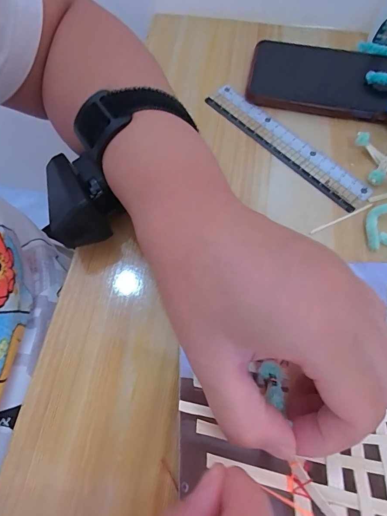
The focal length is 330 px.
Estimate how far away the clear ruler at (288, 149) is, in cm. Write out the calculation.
Opposite edges: (215, 90), (362, 203)
Actual span ≈ 15.2 cm
Apparent span = sqrt((362 - 215)^2 + (203 - 90)^2) = 185 px
Distance from the camera = focal length * actual span / apparent span = 330 * 15.2 / 185 = 27.1 cm
